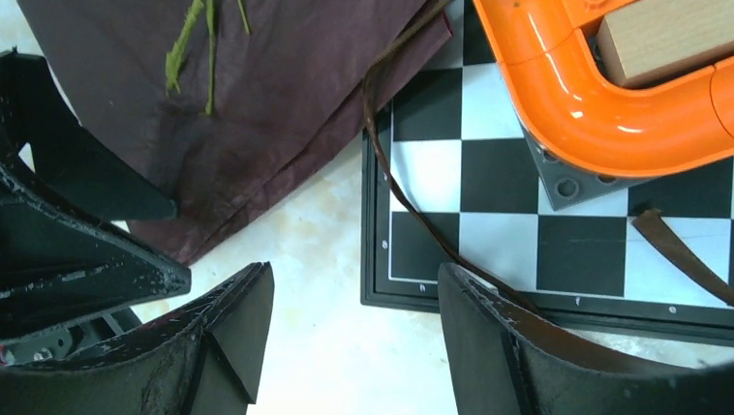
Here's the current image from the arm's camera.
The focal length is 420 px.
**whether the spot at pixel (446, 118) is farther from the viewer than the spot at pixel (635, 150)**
yes

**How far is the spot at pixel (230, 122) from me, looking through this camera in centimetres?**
26.8 centimeters

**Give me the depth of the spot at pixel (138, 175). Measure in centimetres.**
26.9 centimeters

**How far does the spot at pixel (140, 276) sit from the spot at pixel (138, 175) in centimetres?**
9.9 centimeters

